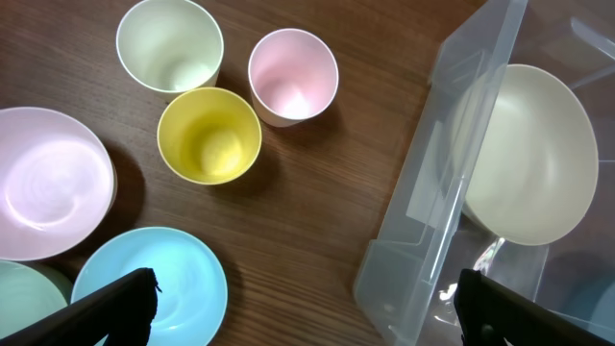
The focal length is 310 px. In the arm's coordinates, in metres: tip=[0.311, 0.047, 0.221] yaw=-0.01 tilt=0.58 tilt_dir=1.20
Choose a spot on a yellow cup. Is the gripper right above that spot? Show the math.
Yellow cup: pixel (209, 135)
Spot straight below the gripper: (255, 224)
Offset right in the image ~ -0.049 m
Offset up in the image ~ 0.090 m
Image right, in the arm's axes = (cos(yaw), sin(yaw)) = (cos(-0.01), sin(-0.01)) = (1.000, -0.010)
Image up, in the arm's axes = (-sin(yaw), cos(yaw)) = (0.010, 1.000)
Move = offset right * image right + offset up * image up = -0.049 * (1.000, -0.010) + 0.090 * (0.010, 1.000) = (-0.048, 0.090) m
Goal = tip + move = (0.311, 0.047) + (-0.048, 0.090) = (0.263, 0.137) m
Distance to move = sqrt((-0.048)**2 + 0.090**2) = 0.102 m
Lined up (within 0.02 m)? 0.102 >= 0.02, so no
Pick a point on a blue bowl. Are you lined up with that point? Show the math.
Blue bowl: pixel (163, 249)
Spot straight below the gripper: (255, 224)
Offset right in the image ~ -0.088 m
Offset up in the image ~ -0.023 m
Image right, in the arm's axes = (cos(yaw), sin(yaw)) = (cos(-0.01), sin(-0.01)) = (1.000, -0.010)
Image up, in the arm's axes = (-sin(yaw), cos(yaw)) = (0.010, 1.000)
Move = offset right * image right + offset up * image up = -0.088 * (1.000, -0.010) + (-0.023) * (0.010, 1.000) = (-0.088, -0.022) m
Goal = tip + move = (0.311, 0.047) + (-0.088, -0.022) = (0.223, 0.025) m
Distance to move = sqrt((-0.088)**2 + (-0.022)**2) = 0.091 m
Lined up (within 0.02 m)? 0.091 >= 0.02, so no
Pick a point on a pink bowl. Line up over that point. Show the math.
Pink bowl: pixel (56, 166)
Spot straight below the gripper: (255, 224)
Offset right in the image ~ -0.184 m
Offset up in the image ~ 0.054 m
Image right, in the arm's axes = (cos(yaw), sin(yaw)) = (cos(-0.01), sin(-0.01)) = (1.000, -0.010)
Image up, in the arm's axes = (-sin(yaw), cos(yaw)) = (0.010, 1.000)
Move = offset right * image right + offset up * image up = -0.184 * (1.000, -0.010) + 0.054 * (0.010, 1.000) = (-0.183, 0.056) m
Goal = tip + move = (0.311, 0.047) + (-0.183, 0.056) = (0.128, 0.103) m
Distance to move = sqrt((-0.183)**2 + 0.056**2) = 0.191 m
Lined up before moving (within 0.02 m)? 0.191 >= 0.02, so no
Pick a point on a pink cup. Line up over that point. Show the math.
Pink cup: pixel (293, 73)
Spot straight below the gripper: (255, 224)
Offset right in the image ~ 0.033 m
Offset up in the image ~ 0.156 m
Image right, in the arm's axes = (cos(yaw), sin(yaw)) = (cos(-0.01), sin(-0.01)) = (1.000, -0.010)
Image up, in the arm's axes = (-sin(yaw), cos(yaw)) = (0.010, 1.000)
Move = offset right * image right + offset up * image up = 0.033 * (1.000, -0.010) + 0.156 * (0.010, 1.000) = (0.035, 0.156) m
Goal = tip + move = (0.311, 0.047) + (0.035, 0.156) = (0.346, 0.203) m
Distance to move = sqrt(0.035**2 + 0.156**2) = 0.160 m
Lined up before moving (within 0.02 m)? 0.160 >= 0.02, so no
